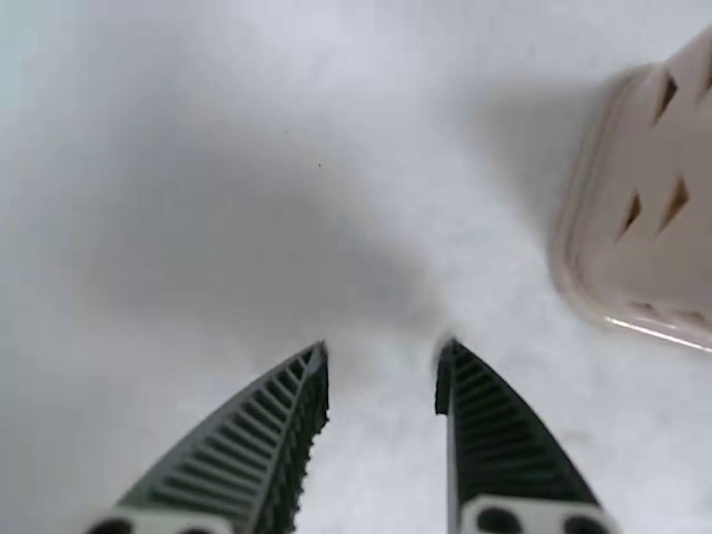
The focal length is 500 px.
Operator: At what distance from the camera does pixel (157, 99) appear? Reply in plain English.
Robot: Approximately 0.145 m.
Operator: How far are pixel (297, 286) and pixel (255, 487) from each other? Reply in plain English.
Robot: 0.072 m or so.
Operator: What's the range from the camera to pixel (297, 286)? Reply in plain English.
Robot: Depth: 0.149 m.
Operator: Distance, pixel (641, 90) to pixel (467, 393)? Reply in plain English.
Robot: It's about 0.086 m.
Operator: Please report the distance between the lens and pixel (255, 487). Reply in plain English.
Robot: Roughly 0.082 m.
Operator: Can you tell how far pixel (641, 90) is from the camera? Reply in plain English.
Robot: 0.124 m, roughly.
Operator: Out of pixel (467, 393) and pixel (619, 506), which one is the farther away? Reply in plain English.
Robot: Pixel (619, 506) sits farther back.
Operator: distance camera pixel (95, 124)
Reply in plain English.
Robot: That's 0.146 m.
